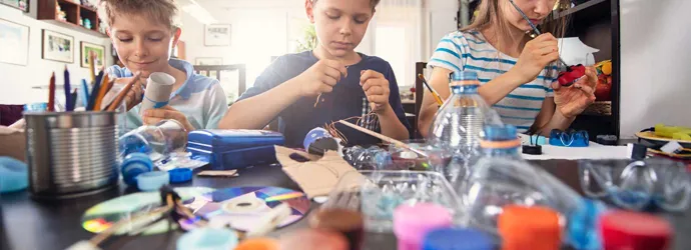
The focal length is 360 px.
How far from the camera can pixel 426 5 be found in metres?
4.23

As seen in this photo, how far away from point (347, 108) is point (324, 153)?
58 cm

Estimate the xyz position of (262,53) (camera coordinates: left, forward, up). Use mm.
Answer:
(1069, 4703, 927)

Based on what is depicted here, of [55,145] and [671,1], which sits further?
[671,1]

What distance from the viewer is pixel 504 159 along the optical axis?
1.04ft

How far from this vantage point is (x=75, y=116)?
1.25ft

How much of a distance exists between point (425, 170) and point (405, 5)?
4.00 metres

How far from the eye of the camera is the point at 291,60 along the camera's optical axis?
1.19m

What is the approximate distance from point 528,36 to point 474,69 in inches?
9.9

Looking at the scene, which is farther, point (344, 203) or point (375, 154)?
point (375, 154)

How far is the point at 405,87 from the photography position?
3.89 metres

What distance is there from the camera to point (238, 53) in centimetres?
472

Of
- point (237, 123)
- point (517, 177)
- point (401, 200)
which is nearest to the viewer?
point (517, 177)

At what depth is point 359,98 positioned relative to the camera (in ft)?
3.76

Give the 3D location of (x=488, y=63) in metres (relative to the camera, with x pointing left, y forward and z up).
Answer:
(-0.45, 1.14, 0.19)

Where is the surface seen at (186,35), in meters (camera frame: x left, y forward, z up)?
(2.00, 4.57, 1.13)

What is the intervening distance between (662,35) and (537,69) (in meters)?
0.66

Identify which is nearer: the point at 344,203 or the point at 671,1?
the point at 344,203

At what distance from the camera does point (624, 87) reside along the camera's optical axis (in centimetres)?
136

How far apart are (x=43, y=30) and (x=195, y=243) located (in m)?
3.59

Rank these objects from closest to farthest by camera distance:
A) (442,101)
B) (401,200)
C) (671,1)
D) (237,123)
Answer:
(401,200), (442,101), (237,123), (671,1)

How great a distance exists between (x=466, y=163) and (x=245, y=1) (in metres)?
4.68

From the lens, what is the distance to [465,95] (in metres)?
0.55
